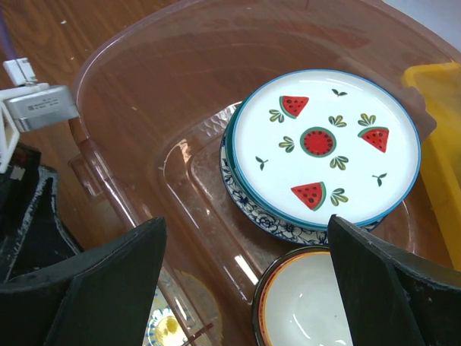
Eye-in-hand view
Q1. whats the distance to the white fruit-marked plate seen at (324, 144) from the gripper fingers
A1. 222 millimeters

